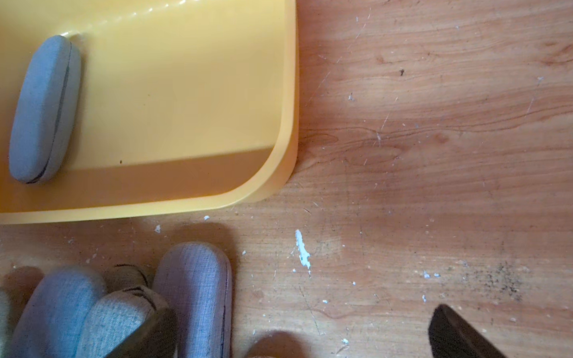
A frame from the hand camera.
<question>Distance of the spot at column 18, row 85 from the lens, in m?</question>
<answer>0.340 m</answer>
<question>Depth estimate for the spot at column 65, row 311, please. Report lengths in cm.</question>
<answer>19.7 cm</answer>
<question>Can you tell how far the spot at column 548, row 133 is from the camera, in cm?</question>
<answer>17.7 cm</answer>
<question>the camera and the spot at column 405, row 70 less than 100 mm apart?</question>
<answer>no</answer>
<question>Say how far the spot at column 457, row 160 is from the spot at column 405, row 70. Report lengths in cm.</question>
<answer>8.3 cm</answer>
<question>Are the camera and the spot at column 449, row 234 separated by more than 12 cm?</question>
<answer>yes</answer>
